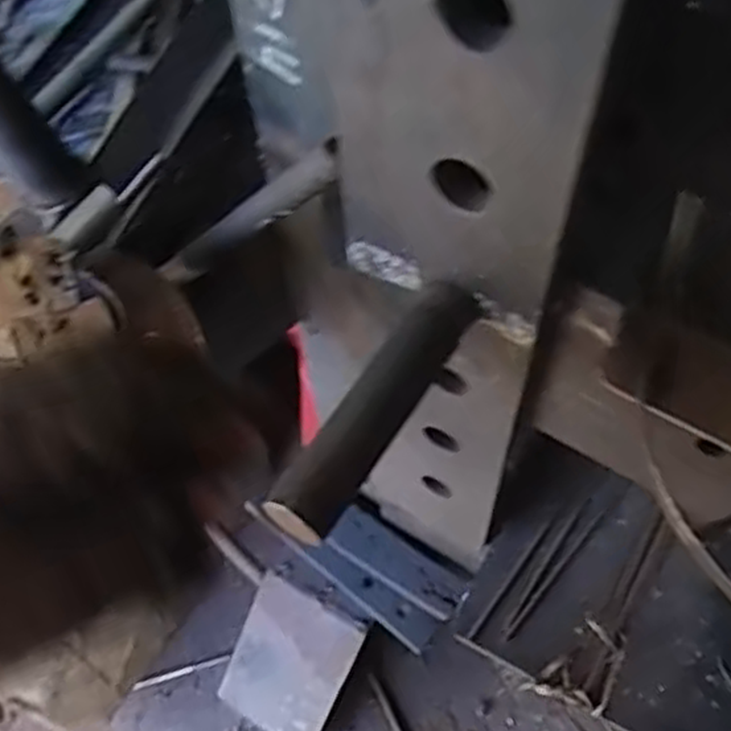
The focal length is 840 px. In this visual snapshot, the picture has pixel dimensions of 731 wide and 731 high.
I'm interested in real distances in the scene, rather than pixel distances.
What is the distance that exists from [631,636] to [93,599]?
2.486 ft

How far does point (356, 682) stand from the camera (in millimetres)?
1218

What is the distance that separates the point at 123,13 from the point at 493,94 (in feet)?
2.059

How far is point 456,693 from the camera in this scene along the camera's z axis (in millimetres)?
1236

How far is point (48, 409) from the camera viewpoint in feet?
0.777

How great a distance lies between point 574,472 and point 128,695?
758 mm

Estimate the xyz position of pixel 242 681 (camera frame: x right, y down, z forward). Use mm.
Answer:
(-169, 435, 1154)

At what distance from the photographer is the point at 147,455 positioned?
9.64 inches

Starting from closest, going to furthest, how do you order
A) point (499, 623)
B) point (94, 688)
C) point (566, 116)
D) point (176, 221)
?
point (566, 116), point (176, 221), point (499, 623), point (94, 688)

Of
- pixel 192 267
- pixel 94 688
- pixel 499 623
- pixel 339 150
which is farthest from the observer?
pixel 94 688

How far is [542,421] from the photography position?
0.559 m

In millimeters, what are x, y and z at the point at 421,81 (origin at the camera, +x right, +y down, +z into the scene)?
(24, -123, 363)

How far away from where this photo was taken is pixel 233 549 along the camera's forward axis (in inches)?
43.72

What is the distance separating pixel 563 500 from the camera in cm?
97.4

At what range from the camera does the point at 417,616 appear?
1.076m

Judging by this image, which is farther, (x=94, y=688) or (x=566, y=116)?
(x=94, y=688)

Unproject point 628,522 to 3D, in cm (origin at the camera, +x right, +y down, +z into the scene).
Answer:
(29.9, 17.9, 95.4)

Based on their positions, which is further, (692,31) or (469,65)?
(692,31)

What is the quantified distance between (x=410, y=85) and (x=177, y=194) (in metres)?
0.457

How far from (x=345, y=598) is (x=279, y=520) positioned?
701mm

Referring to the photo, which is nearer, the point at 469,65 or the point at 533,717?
the point at 469,65

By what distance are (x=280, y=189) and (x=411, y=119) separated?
0.123m

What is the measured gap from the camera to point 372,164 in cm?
42.4
